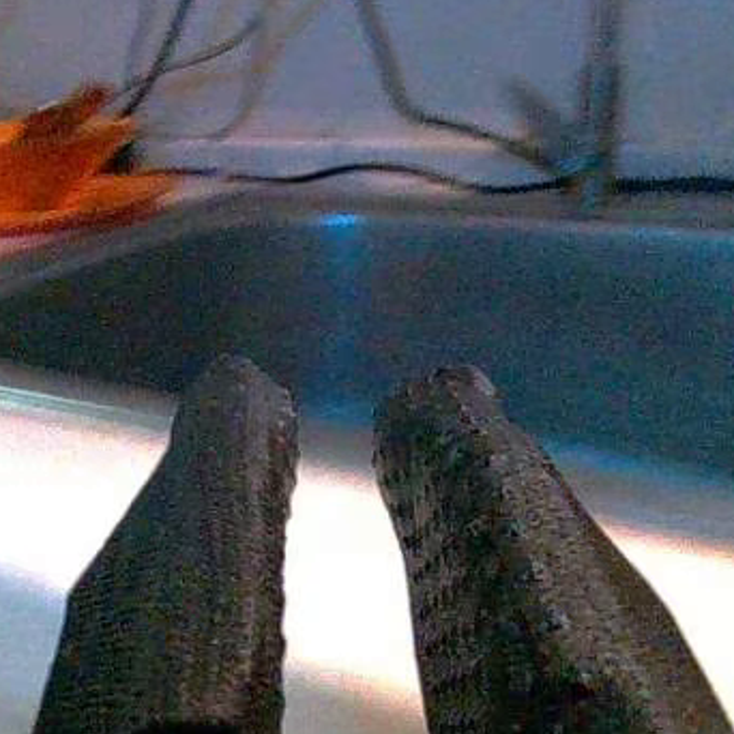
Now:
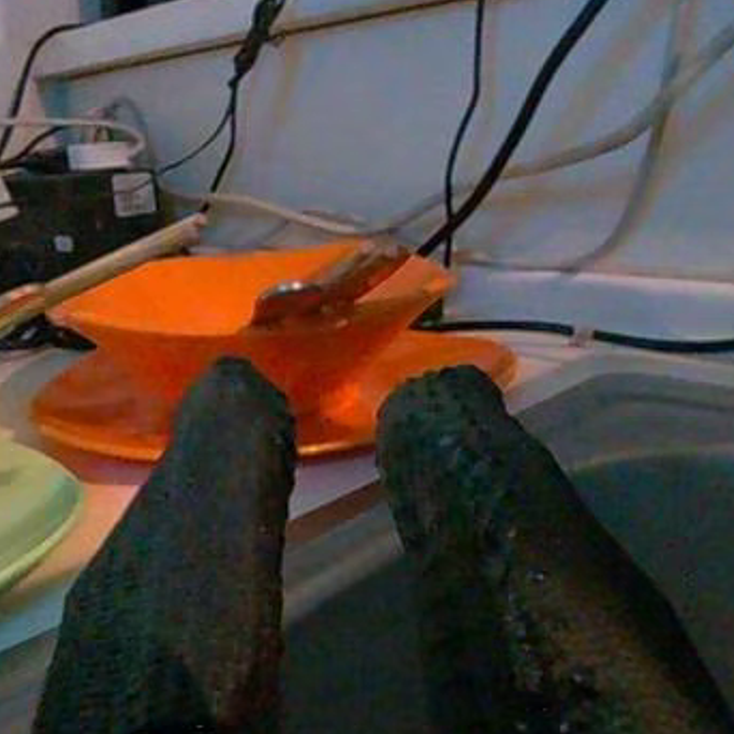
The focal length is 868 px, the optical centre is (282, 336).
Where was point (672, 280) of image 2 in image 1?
[275, 136]
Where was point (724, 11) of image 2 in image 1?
out of view
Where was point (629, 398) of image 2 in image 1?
[245, 199]
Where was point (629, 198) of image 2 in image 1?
[247, 84]
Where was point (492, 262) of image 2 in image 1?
[165, 132]
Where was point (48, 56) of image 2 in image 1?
out of view
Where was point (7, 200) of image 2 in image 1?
out of view
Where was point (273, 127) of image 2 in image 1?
out of view
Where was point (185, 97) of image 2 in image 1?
out of view
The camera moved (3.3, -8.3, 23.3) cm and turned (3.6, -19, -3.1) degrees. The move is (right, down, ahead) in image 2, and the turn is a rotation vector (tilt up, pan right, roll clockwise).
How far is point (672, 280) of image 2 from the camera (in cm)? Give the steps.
In image 1: (275, 136)
Lens distortion: small
With the camera's turn undone = (275, 136) rotated by (-3.6, 19, 3.1) degrees = (581, 192)
Disparity in x = 581 - 672 = -91 px
Pixels from centre = 581 - 282 = 299 px
Depth = (focal length * move right - pixels from centre * move ahead) / disparity = (868 * 3.3 - 299 * 23.3) / (-91) = (2864.4 - 6966.7) / (-91) = -4102.3 / (-91) = 45.1 cm
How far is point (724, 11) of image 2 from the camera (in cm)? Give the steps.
In image 1: out of view, so can't triangulate
Depth: about 39.0 cm
